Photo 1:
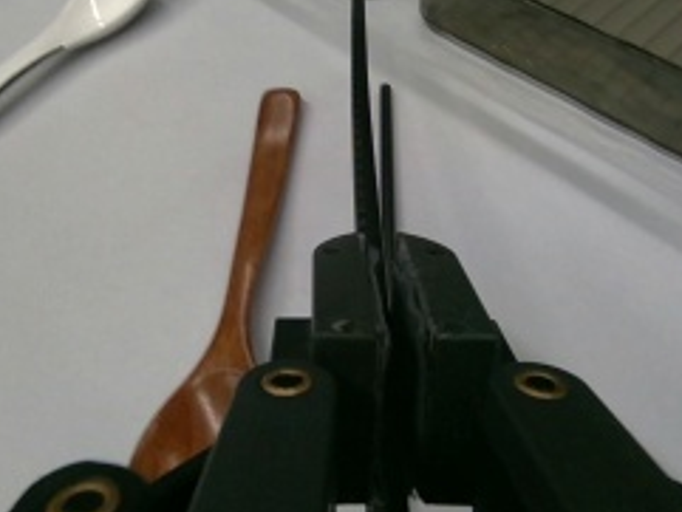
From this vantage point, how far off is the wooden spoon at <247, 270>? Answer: 18.5 centimeters
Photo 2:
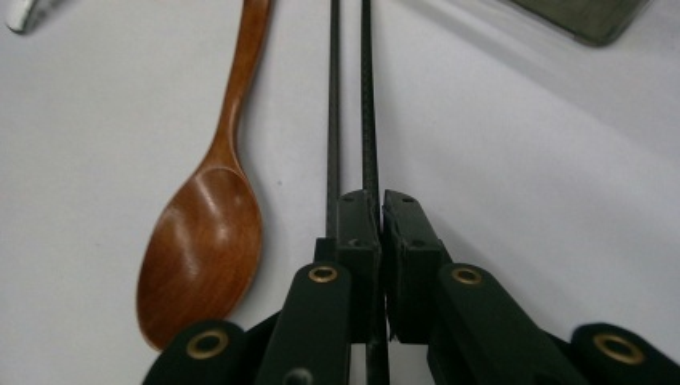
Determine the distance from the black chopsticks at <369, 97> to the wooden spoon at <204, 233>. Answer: 8.7 centimeters
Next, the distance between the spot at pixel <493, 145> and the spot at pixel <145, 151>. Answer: 14.7 centimeters
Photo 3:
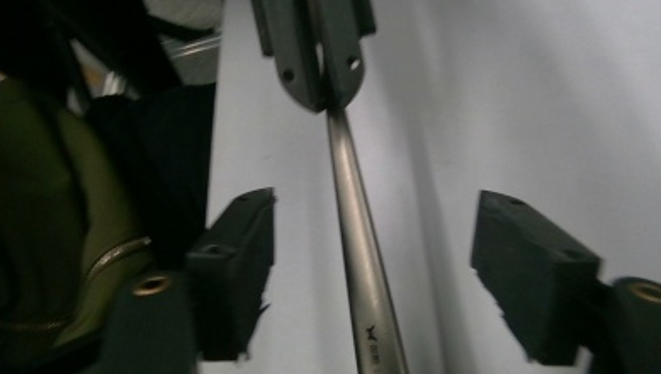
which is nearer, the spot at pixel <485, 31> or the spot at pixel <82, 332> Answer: the spot at pixel <485, 31>
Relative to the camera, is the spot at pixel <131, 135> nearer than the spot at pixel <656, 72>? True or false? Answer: false
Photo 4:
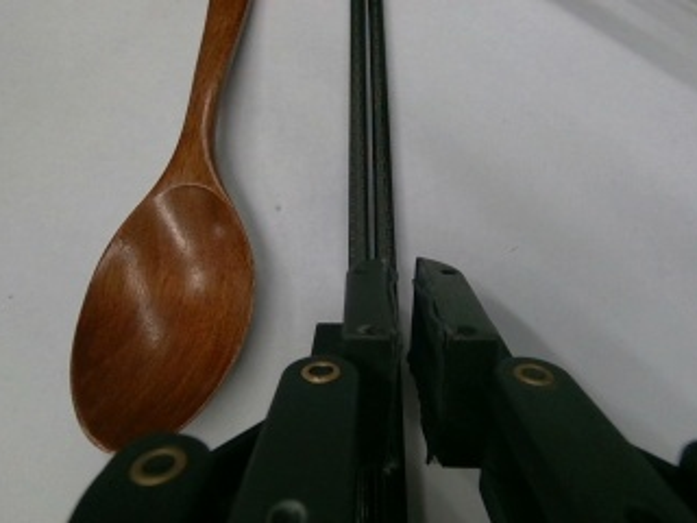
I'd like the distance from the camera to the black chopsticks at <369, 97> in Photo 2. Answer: 14.9 centimeters
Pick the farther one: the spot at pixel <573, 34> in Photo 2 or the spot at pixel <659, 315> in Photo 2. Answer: the spot at pixel <573, 34> in Photo 2
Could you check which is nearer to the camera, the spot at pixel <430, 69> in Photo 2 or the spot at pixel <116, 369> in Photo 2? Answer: the spot at pixel <116, 369> in Photo 2
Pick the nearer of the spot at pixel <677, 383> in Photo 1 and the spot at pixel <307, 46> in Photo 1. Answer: the spot at pixel <677, 383> in Photo 1
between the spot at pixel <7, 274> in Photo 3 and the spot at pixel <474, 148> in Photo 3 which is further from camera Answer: the spot at pixel <7, 274> in Photo 3
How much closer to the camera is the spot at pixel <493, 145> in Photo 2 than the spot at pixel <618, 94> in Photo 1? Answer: 6.6 centimeters
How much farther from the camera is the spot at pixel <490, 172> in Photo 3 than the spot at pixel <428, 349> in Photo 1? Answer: 7.6 centimeters
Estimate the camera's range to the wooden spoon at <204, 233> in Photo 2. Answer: 12.3 centimeters
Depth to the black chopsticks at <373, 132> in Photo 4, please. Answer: 12.9 centimeters
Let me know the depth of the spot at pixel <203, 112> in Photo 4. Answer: 13.1 centimeters
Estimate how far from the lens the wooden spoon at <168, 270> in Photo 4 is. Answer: 11.4 centimeters
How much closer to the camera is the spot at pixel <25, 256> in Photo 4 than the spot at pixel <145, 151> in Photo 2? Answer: 2.1 centimeters
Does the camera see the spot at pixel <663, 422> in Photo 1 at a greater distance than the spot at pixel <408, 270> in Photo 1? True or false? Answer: true
